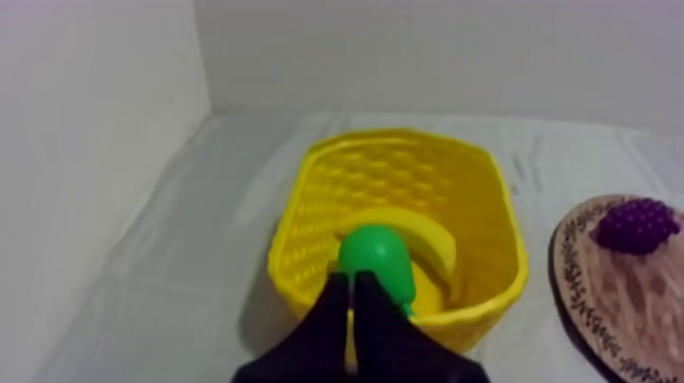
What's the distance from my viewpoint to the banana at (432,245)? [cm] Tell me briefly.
It's about 38.3 cm away.

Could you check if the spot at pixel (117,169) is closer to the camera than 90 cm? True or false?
True.

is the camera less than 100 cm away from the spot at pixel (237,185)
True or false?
True.

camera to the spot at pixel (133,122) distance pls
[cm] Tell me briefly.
The camera is 49.7 cm from the spot at pixel (133,122).

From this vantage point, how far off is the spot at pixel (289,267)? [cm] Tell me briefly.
Around 31.0 cm.

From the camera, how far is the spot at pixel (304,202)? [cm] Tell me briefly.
Depth: 36.4 cm.

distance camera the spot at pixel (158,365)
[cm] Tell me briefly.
The depth is 32.4 cm.

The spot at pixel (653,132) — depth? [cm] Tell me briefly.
The camera is 54.3 cm from the spot at pixel (653,132).

